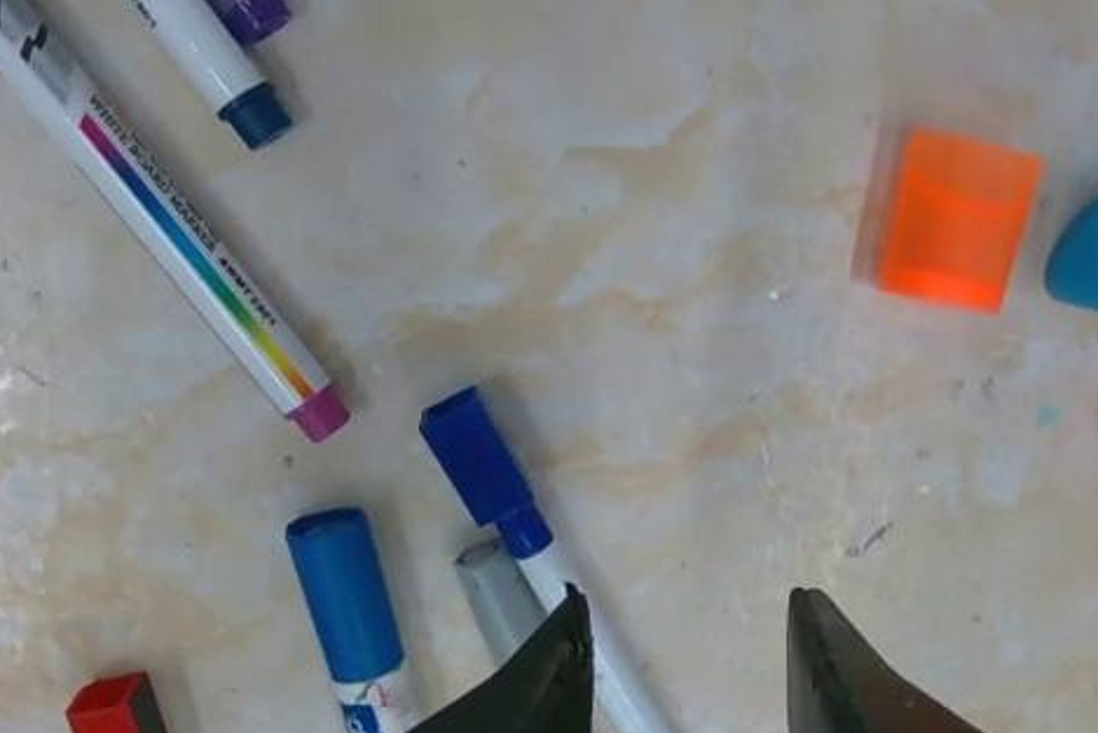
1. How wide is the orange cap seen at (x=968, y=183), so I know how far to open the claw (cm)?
Maybe 2.6 cm.
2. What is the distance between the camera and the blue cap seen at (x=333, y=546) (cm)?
18.5 cm or so.
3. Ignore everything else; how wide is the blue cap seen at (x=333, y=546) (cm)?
Best guess: 1.4 cm.
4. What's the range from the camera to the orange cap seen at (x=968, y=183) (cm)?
Its depth is about 18.7 cm.
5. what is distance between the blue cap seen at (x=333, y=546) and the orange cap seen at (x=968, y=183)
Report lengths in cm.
It's about 13.5 cm.
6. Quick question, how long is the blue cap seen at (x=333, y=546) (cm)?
About 3.3 cm.
